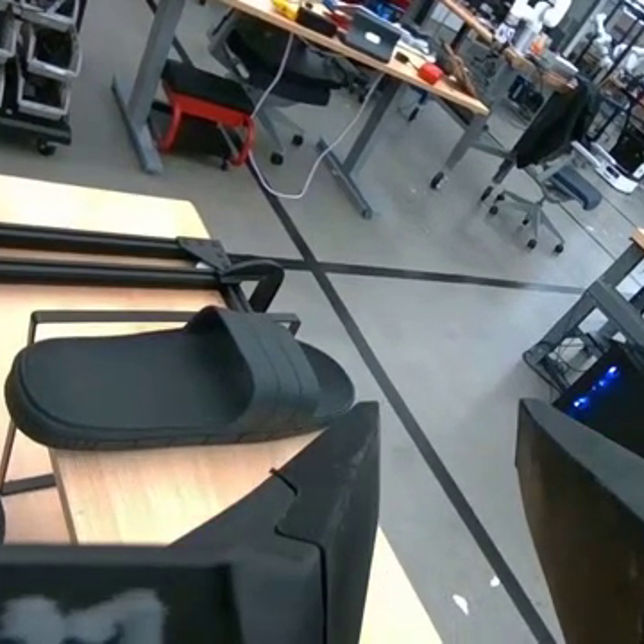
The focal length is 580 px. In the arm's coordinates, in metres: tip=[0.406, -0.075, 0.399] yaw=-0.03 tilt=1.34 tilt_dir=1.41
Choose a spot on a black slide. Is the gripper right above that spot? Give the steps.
Black slide: pixel (211, 383)
Where the gripper would land: below the image
Gap right in the image ~ -0.028 m
Gap up in the image ~ 0.222 m
Image right, in the arm's axes = (cos(yaw), sin(yaw)) = (cos(-0.03), sin(-0.03)) = (1.000, -0.030)
Image up, in the arm's axes = (-sin(yaw), cos(yaw)) = (0.030, 1.000)
Move = gap right * image right + gap up * image up = -0.028 * (1.000, -0.030) + 0.222 * (0.030, 1.000) = (-0.021, 0.223) m
Goal = tip + move = (0.406, -0.075) + (-0.021, 0.223) = (0.385, 0.148) m
Distance to move = sqrt((-0.021)**2 + 0.223**2) = 0.224 m
Lined up (within 0.02 m)? 0.224 >= 0.02, so no
